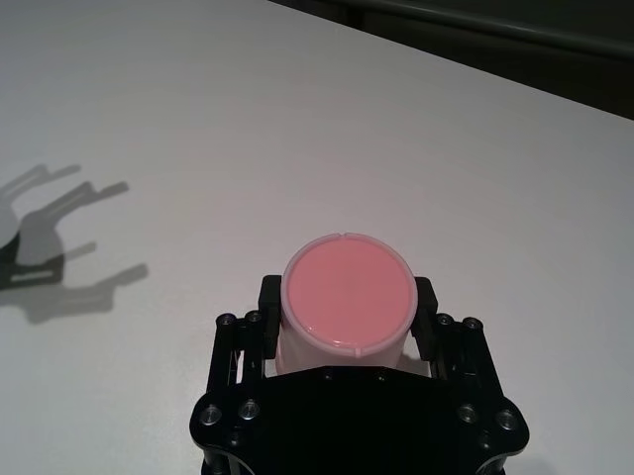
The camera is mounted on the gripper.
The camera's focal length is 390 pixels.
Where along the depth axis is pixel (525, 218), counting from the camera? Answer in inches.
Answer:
11.0
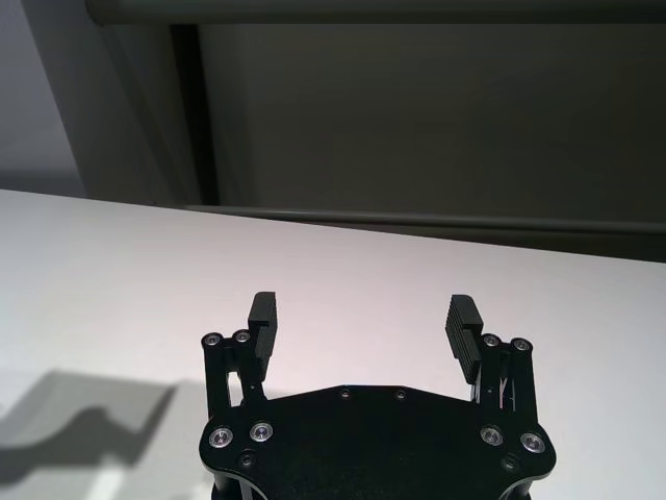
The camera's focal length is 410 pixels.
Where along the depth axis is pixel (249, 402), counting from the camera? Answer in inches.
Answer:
4.5
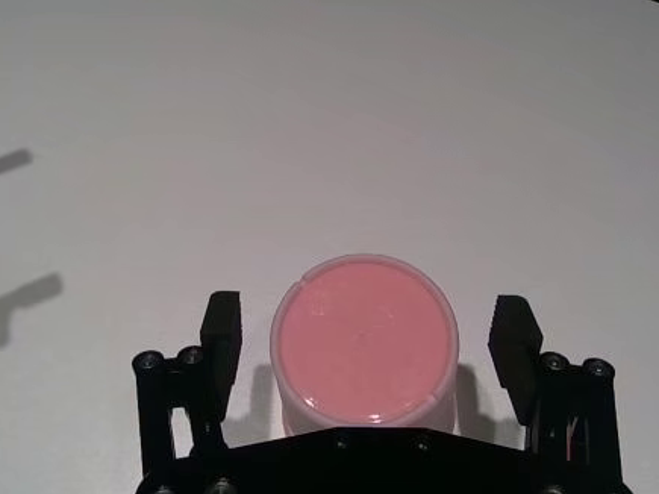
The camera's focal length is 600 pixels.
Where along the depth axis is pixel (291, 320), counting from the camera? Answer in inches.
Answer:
6.8
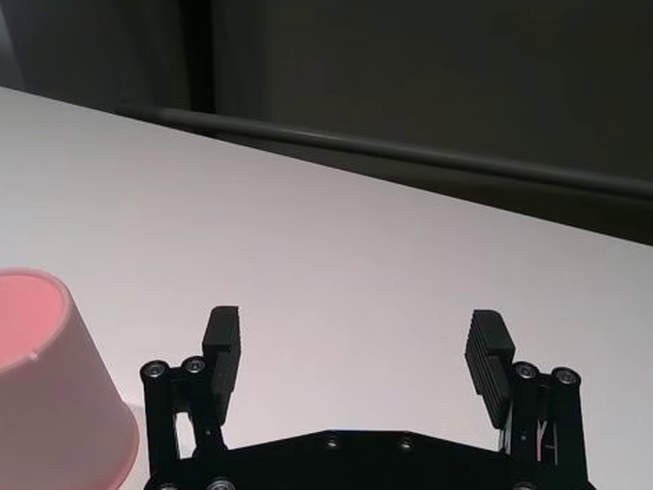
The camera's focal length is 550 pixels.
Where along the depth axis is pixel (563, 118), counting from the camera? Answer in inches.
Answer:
32.9
